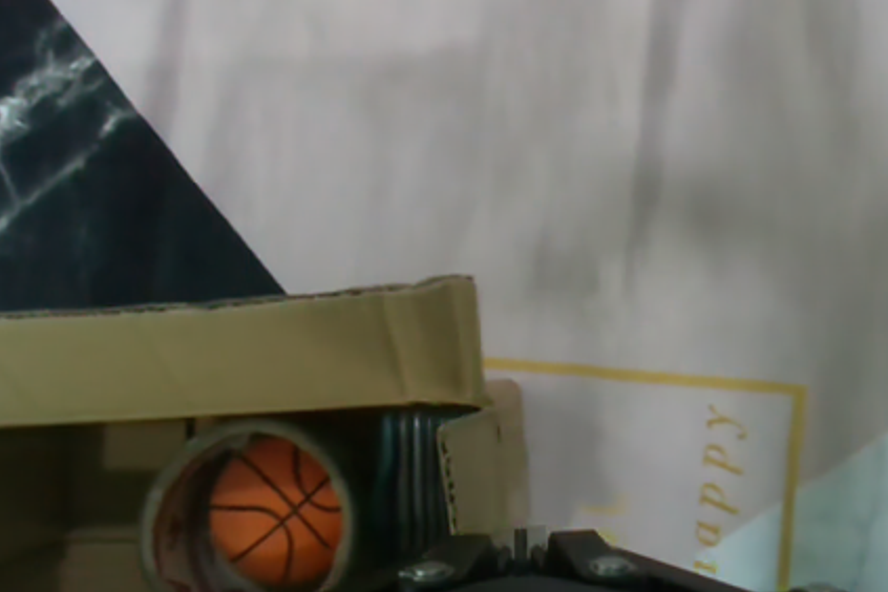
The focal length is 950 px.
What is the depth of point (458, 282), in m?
0.25
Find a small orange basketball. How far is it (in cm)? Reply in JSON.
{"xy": [276, 525], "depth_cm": 36.7}
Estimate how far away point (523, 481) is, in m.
0.43
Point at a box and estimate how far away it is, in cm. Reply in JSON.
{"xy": [30, 410], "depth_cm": 28.1}
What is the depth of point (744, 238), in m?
0.43
